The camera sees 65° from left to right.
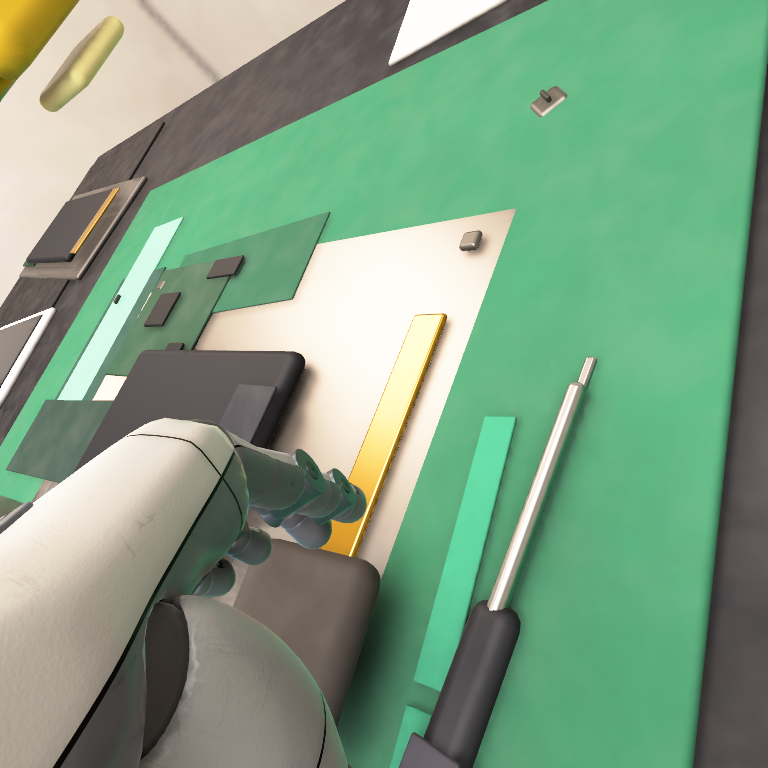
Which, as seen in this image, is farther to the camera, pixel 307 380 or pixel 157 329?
pixel 157 329

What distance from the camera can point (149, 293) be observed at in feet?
2.456

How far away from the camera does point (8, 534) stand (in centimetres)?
9.0

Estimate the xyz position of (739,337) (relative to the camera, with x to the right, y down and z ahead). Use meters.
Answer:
(0.166, -0.022, 0.280)

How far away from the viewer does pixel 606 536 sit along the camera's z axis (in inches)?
10.40

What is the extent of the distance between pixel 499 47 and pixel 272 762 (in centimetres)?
57.3

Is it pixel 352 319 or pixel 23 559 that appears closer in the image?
pixel 23 559

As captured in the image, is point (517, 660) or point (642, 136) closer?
point (517, 660)

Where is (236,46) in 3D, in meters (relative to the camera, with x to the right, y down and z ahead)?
(-0.519, -1.188, 2.108)

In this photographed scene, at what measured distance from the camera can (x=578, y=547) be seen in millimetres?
269

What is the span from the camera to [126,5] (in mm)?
2019

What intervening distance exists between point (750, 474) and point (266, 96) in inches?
33.38

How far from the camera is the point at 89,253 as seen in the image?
1.018 metres

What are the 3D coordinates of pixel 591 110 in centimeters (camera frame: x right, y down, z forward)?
(14.2, -18.7, 41.0)

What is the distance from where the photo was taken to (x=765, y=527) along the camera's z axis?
0.236 m

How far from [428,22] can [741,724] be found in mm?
676

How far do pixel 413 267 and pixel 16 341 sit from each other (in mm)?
857

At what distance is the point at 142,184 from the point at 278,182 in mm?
495

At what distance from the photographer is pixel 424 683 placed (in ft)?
0.917

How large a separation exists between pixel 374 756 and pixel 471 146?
42.0cm

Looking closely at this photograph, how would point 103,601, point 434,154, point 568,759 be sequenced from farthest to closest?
point 434,154, point 568,759, point 103,601

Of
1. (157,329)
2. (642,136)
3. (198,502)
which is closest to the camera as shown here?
(198,502)

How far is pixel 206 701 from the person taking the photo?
8.6cm
